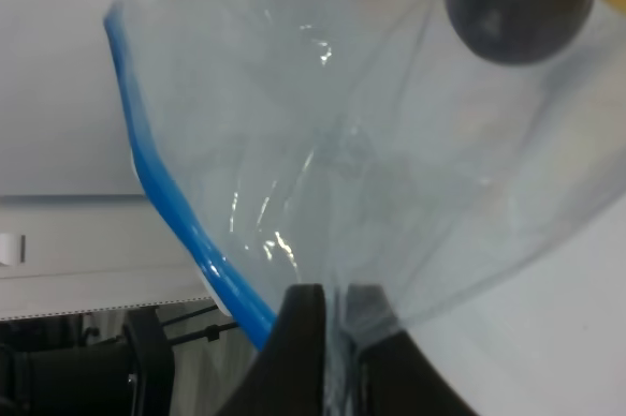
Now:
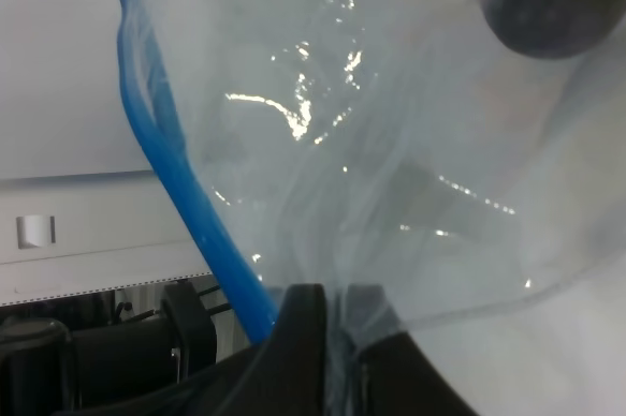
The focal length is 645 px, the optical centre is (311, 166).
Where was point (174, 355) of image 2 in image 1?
[131, 380]
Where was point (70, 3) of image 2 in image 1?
[57, 27]
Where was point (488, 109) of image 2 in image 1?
[436, 157]
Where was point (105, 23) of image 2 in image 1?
[91, 47]
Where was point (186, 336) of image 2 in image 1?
[144, 363]
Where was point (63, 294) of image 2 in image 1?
[29, 315]
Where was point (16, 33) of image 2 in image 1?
[1, 52]
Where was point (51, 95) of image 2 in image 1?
[30, 115]
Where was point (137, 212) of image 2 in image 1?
[111, 236]
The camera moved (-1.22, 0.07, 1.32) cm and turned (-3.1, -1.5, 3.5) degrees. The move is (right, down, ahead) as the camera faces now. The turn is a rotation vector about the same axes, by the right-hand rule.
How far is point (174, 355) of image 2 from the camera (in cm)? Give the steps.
In image 1: (131, 380)
Lens distortion: small
Corrected for the turn = (131, 380) rotated by (3.1, 1.5, -3.5) degrees = (164, 350)
Shift in x = 164 - 174 = -10 px
Pixels from centre = 164 - 311 = -147 px
Depth = (focal length * move right - pixels from centre * move ahead) / shift = (645 * (-1.22) - (-147) * 1.32) / (-10) = (-786.9 - (-194.04)) / (-10) = -592.86 / (-10) = 59.3 cm
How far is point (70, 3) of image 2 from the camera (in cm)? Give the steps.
In image 1: (57, 27)
Lens distortion: small
Corrected for the turn = (57, 27) rotated by (3.1, 1.5, -3.5) degrees = (64, 7)
Shift in x = 64 - 70 = -6 px, too small to triangulate
Estimated depth ≈ 81.9 cm
